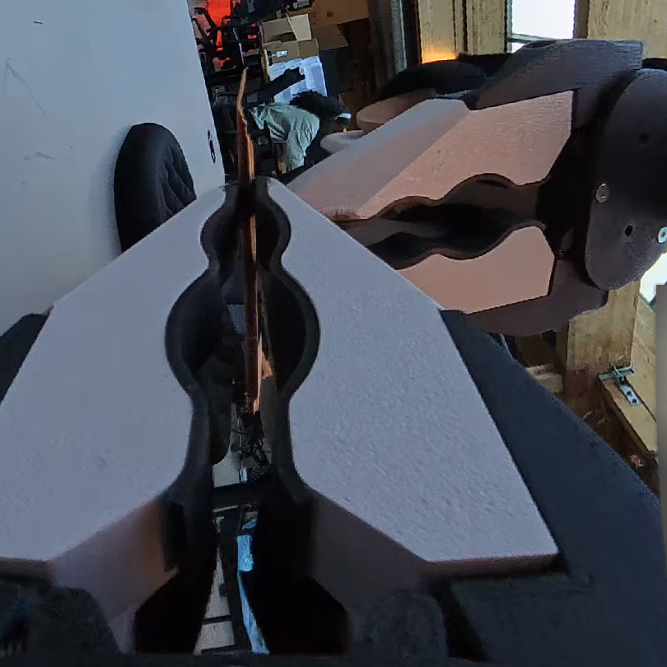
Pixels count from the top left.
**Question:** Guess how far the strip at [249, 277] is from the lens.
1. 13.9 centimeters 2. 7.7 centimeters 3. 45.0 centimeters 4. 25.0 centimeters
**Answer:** 1. 13.9 centimeters

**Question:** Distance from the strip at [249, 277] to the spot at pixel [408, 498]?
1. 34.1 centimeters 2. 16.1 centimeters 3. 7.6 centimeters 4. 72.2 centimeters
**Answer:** 3. 7.6 centimeters

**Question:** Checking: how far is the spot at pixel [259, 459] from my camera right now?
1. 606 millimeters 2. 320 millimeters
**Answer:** 1. 606 millimeters

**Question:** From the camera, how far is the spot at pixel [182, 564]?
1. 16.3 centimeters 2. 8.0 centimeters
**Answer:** 2. 8.0 centimeters

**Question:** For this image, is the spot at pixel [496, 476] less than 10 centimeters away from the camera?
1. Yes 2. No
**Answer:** 1. Yes

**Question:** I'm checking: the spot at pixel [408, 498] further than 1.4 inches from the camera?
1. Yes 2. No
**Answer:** 1. Yes

